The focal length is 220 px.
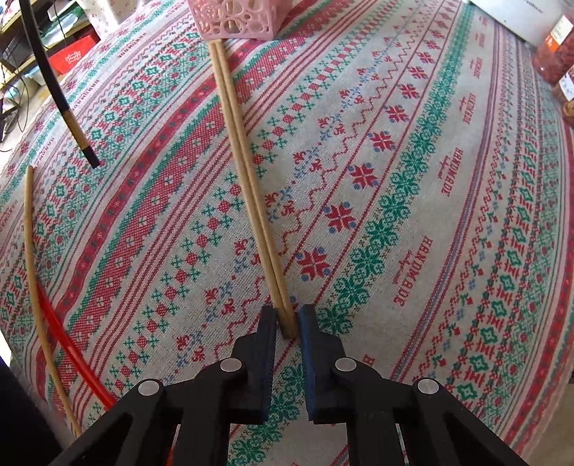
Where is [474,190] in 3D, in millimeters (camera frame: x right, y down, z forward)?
(121, -33, 140)

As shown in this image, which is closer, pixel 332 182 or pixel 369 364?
pixel 369 364

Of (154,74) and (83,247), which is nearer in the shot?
(83,247)

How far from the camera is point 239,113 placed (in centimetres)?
15.5

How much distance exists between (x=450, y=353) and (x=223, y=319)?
12.7cm

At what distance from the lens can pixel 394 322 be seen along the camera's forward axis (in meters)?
0.13

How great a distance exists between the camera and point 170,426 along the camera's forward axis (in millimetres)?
59

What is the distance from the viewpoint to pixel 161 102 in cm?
16.3

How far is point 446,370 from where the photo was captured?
11.6cm

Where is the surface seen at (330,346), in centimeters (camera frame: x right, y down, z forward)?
(1.5, 3.9, 9.2)

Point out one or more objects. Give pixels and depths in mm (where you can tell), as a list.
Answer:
- patterned tablecloth (412, 179): 143 mm
- basket (233, 19): 152 mm
- single wooden chopstick (30, 257)
- red stick (72, 347): 127 mm

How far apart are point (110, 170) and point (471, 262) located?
0.803ft

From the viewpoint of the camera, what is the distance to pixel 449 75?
16.1 centimetres

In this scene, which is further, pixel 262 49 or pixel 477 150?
pixel 262 49

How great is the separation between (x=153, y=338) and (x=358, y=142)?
166 mm

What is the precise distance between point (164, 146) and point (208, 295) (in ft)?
0.33

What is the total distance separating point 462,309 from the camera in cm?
12.4

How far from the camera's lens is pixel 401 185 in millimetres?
142
